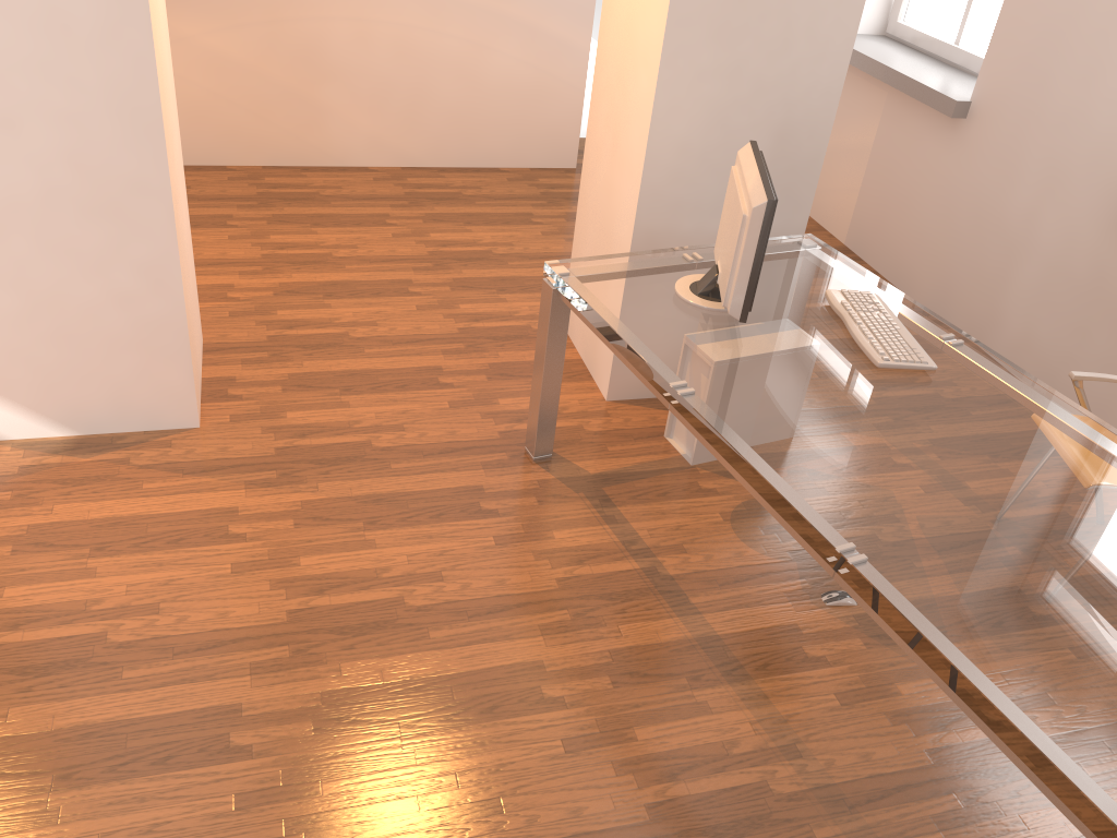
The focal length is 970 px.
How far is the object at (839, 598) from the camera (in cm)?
303.3
